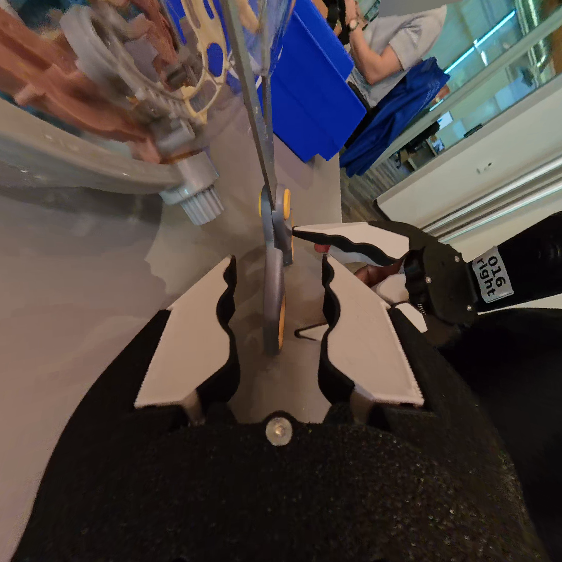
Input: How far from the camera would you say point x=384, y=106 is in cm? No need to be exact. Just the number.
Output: 150
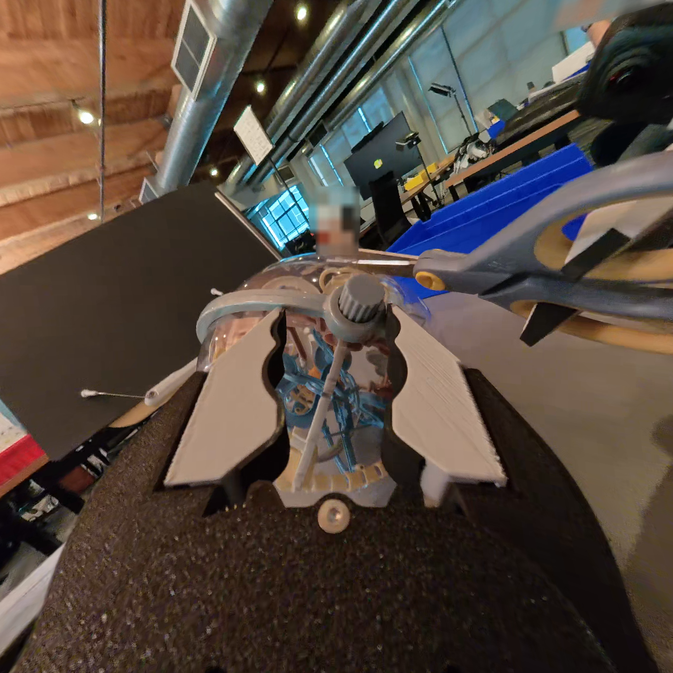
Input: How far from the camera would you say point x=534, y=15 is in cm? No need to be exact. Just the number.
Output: 453
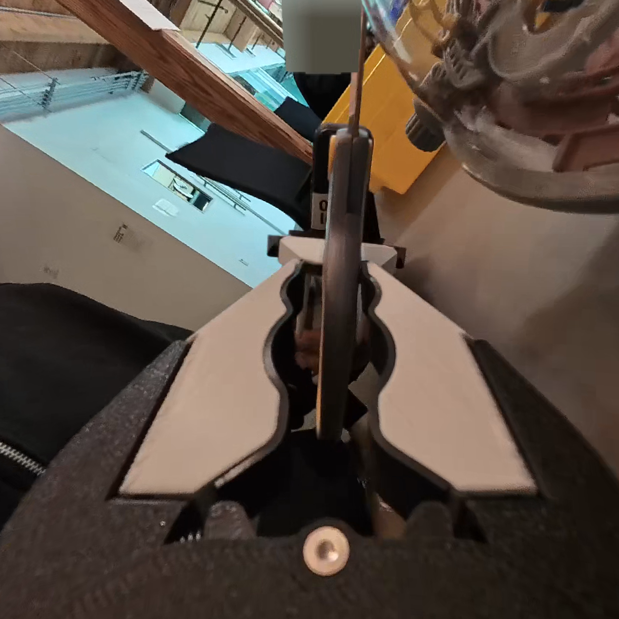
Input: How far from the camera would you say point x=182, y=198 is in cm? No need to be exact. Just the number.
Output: 478
